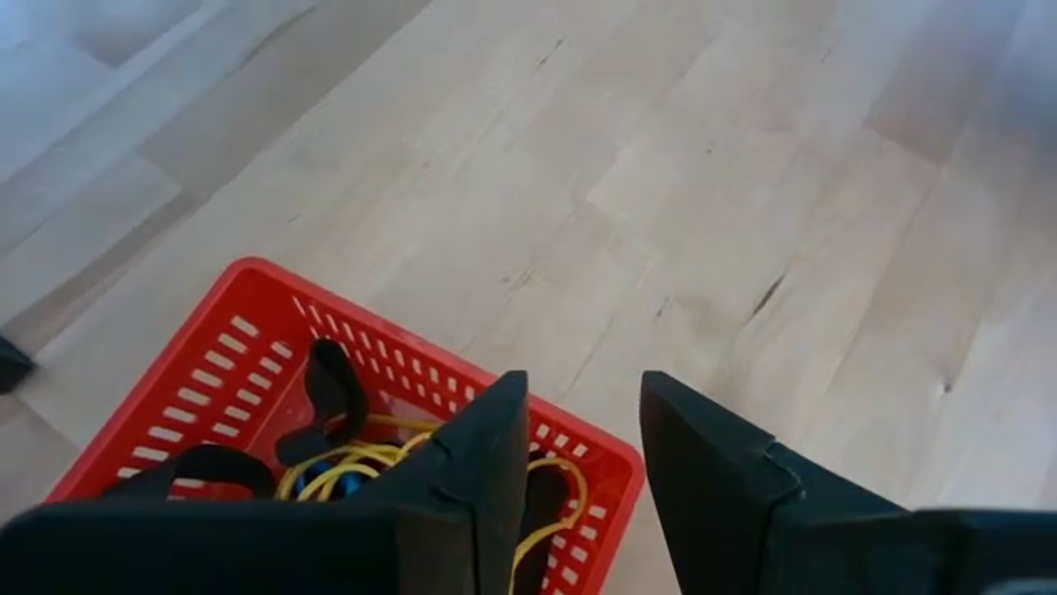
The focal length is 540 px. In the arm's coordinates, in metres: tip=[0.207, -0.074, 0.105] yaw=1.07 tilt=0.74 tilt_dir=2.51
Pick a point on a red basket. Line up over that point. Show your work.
Red basket: pixel (248, 357)
Going straight down, the gripper lands at: (539, 443)
Offset right in the picture: about -0.105 m
Offset up in the picture: about 0.032 m
Picture right, in the arm's axes = (cos(yaw), sin(yaw)) = (cos(1.07), sin(1.07)) = (0.480, 0.877)
Picture up, in the arm's axes = (-sin(yaw), cos(yaw)) = (-0.877, 0.480)
Move = offset right * picture right + offset up * picture up = -0.105 * (0.480, 0.877) + 0.032 * (-0.877, 0.480) = (-0.078, -0.077) m
Target = tip + move = (0.207, -0.074) + (-0.078, -0.077) = (0.129, -0.151) m
Length of the move = sqrt((-0.078)^2 + (-0.077)^2) = 0.110 m
Already lined up (within 0.02 m)? 0.110 >= 0.02, so no
